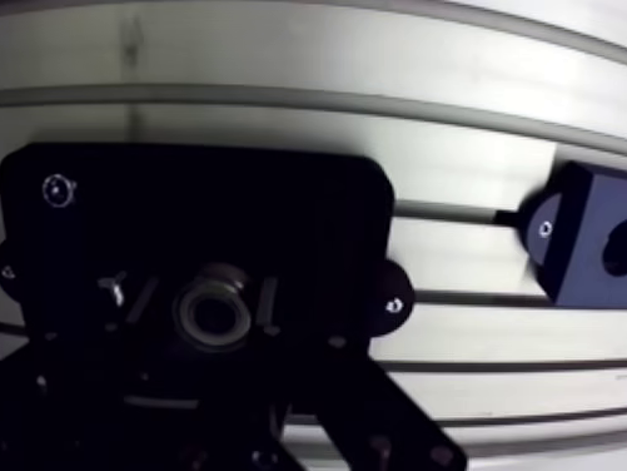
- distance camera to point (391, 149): 23 centimeters.
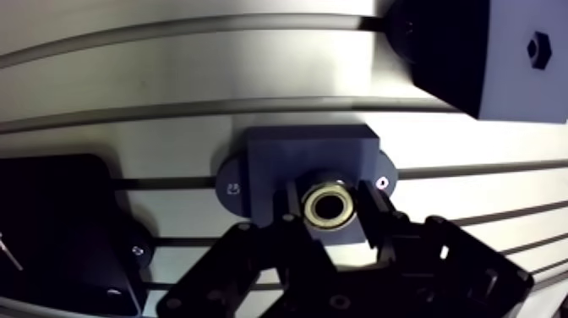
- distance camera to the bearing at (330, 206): 18 centimeters.
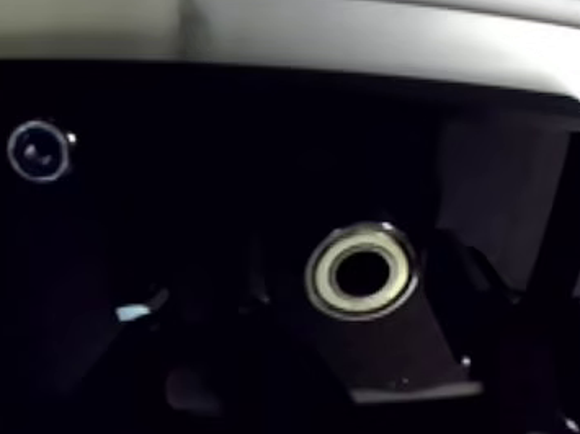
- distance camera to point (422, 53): 17 centimeters.
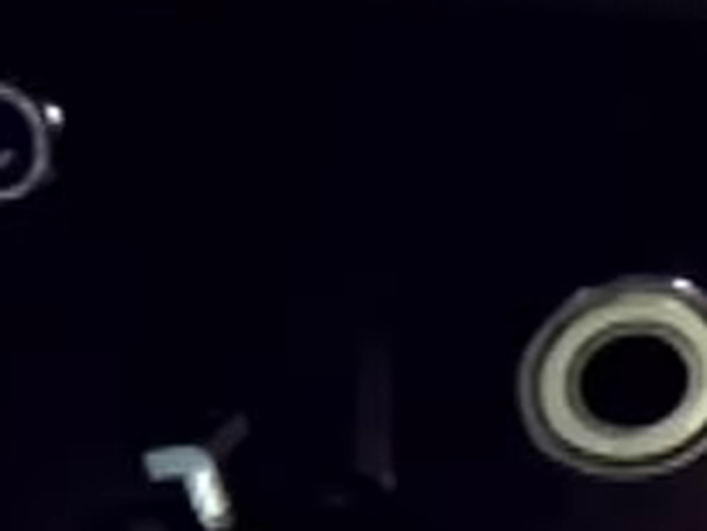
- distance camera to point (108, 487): 20 centimeters.
